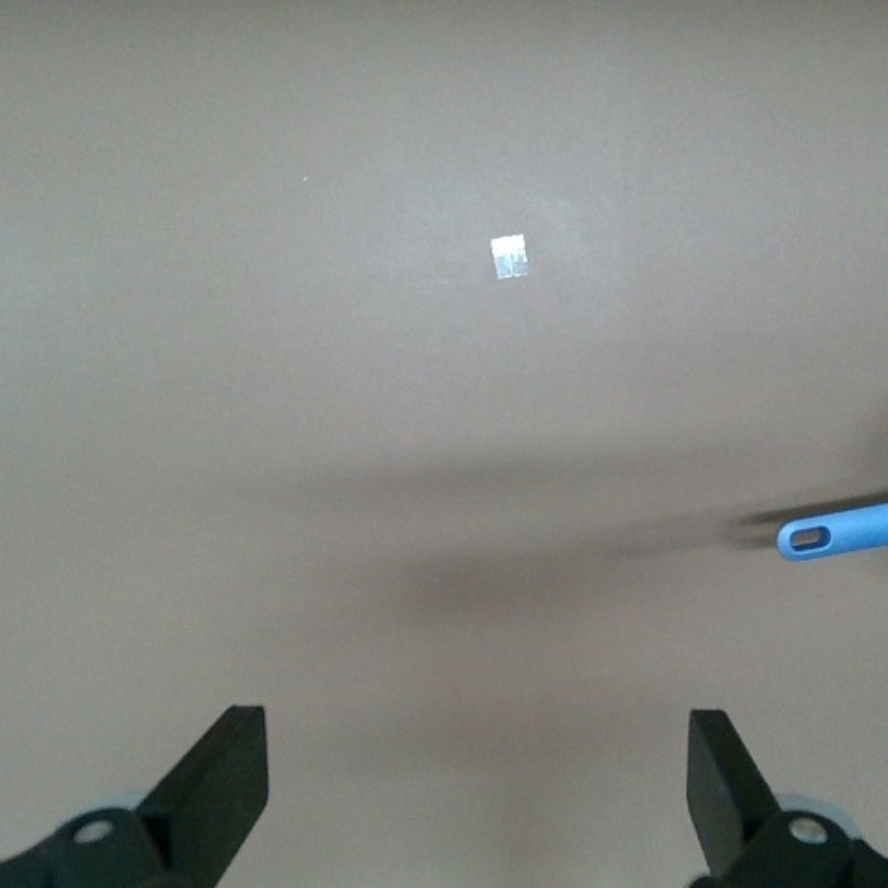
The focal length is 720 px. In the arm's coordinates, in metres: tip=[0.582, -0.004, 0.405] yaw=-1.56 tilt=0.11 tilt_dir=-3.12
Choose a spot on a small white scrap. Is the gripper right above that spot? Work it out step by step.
Small white scrap: pixel (509, 250)
Spot straight below the gripper: (511, 427)
Error right in the picture: about 0.001 m
Error up in the picture: about 0.135 m
Picture right, in the arm's axes = (cos(yaw), sin(yaw)) = (cos(-1.56), sin(-1.56)) = (0.011, -1.000)
Picture up, in the arm's axes = (-sin(yaw), cos(yaw)) = (1.000, 0.011)
Move = error right * picture right + error up * picture up = 0.001 * (0.011, -1.000) + 0.135 * (1.000, 0.011) = (0.135, 0.000) m
Target = tip + move = (0.582, -0.004) + (0.135, 0.000) = (0.717, -0.004) m
Length of the move = sqrt(0.135^2 + 0.000^2) = 0.135 m
Lined up (within 0.02 m)? 0.135 >= 0.02, so no
